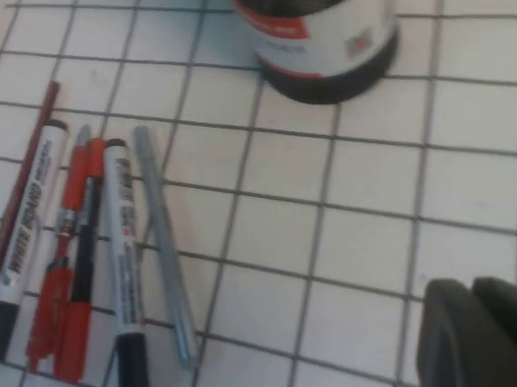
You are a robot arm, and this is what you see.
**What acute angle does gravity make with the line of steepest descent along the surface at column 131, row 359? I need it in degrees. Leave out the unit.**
77

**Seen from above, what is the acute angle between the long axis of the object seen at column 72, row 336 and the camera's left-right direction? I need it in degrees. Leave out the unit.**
90

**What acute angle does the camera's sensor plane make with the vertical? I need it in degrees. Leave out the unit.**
64

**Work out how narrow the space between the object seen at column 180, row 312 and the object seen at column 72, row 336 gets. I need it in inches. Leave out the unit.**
0.7

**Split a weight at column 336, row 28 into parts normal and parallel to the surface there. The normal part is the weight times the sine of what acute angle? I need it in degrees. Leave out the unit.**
2

